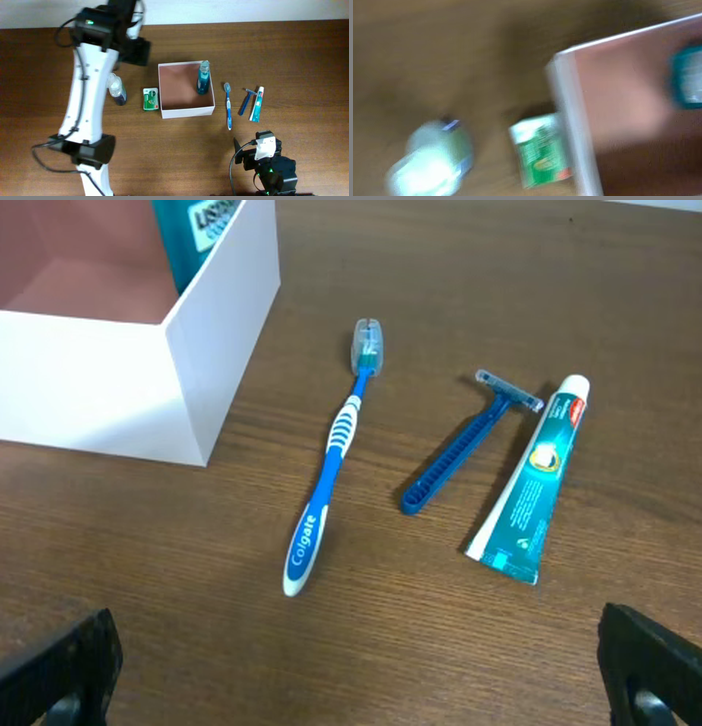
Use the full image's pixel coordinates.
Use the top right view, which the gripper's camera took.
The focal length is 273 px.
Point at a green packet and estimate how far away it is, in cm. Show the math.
Pixel: (541, 151)
Edge pixels: (532, 116), (547, 183)
Span in pixels = sqrt((547 - 532)**2 + (183 - 116)**2) = 69 px
Actual span ~ 9.1 cm
Distance from the camera = focal length * actual span / span in pixels = 273 * 9.1 / 69 = 36.0 cm
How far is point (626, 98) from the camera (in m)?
0.371
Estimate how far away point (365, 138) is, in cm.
39.6
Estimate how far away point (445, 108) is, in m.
0.387
